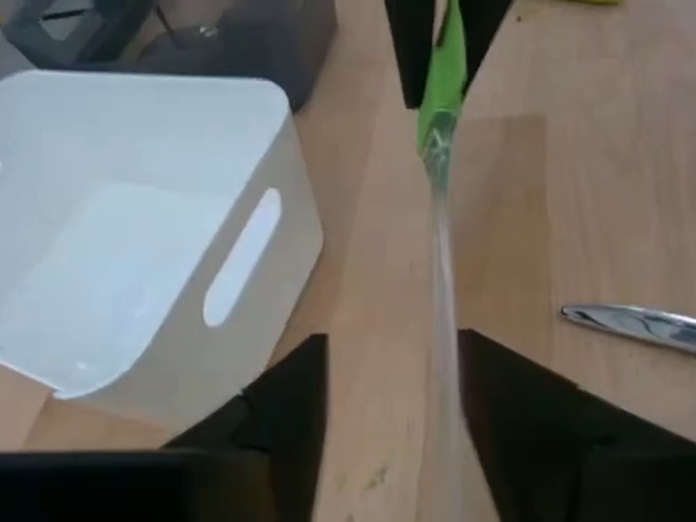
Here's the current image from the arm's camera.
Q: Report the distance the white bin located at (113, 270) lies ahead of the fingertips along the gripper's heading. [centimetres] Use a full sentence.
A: The along-axis distance from the fingertips to the white bin located at (113, 270) works out to 15.0 cm.
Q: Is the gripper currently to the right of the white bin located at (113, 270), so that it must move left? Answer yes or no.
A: yes
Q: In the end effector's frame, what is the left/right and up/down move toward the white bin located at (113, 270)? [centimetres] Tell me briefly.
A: Move the gripper 14.1 cm left and 3.7 cm down.
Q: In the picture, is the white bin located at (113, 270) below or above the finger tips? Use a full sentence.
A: The white bin located at (113, 270) appears above the finger tips in the picture.
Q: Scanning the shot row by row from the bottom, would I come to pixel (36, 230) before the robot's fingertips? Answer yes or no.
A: No.
